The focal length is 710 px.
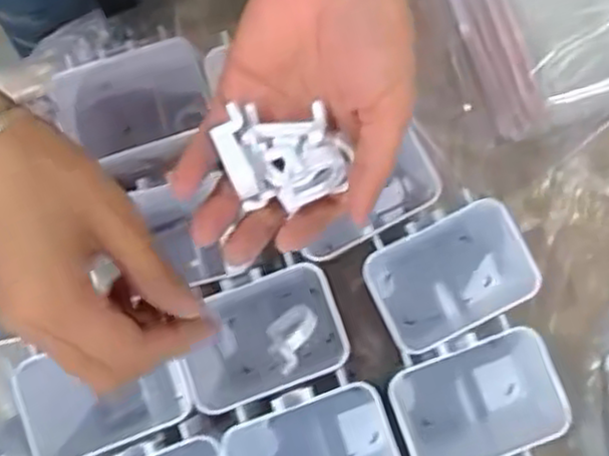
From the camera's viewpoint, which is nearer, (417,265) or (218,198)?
(218,198)

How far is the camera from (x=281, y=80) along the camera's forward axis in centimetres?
30.0

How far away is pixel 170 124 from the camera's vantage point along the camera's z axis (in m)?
0.516

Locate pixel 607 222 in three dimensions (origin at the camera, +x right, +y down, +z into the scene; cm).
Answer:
(21.2, -0.3, 48.4)

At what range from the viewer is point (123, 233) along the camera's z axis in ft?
0.983

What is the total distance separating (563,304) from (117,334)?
0.318 m

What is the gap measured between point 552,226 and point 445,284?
0.282ft

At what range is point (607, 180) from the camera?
0.491 metres

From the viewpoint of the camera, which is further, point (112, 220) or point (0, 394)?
point (0, 394)

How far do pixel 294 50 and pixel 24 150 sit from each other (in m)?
0.113

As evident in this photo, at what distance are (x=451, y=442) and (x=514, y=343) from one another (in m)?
0.077

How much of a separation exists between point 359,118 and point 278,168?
0.042 m

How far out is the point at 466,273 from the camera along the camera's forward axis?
0.499m

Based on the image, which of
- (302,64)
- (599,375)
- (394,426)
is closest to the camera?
(302,64)

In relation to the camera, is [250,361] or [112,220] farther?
[250,361]

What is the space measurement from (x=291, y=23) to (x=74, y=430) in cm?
32.3

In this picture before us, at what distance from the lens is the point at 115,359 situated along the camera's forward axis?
0.297 meters

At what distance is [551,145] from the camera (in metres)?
0.501

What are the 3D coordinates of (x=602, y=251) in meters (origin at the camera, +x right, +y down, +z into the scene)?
(0.207, 0.016, 0.483)

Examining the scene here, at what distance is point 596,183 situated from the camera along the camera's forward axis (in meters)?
0.492

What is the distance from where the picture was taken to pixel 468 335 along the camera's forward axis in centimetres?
40.4

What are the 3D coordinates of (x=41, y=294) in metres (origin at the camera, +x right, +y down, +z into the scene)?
(-0.096, 0.024, 0.277)

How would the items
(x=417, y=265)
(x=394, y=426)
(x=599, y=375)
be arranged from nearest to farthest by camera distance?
(x=394, y=426)
(x=599, y=375)
(x=417, y=265)
